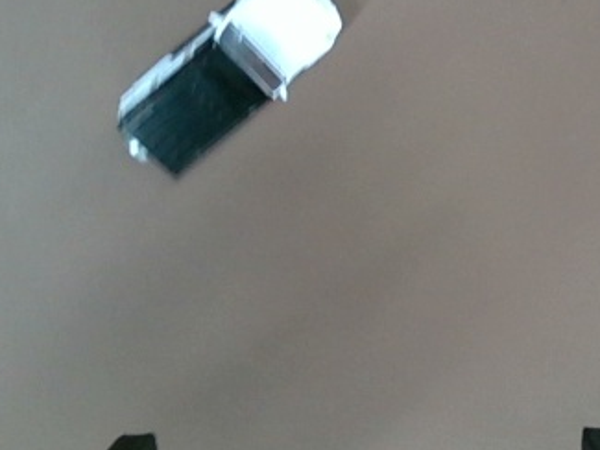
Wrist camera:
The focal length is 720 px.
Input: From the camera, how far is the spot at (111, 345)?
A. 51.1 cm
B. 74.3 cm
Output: A.
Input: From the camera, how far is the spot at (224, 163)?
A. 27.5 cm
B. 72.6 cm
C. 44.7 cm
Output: C.
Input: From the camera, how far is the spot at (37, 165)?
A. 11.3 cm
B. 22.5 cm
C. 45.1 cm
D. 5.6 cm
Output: C.
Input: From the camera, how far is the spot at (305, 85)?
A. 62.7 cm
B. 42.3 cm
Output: B.
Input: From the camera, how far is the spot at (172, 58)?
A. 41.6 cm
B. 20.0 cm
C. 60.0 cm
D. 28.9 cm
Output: A.
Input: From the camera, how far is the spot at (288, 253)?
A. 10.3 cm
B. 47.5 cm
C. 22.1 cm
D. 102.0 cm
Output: B.
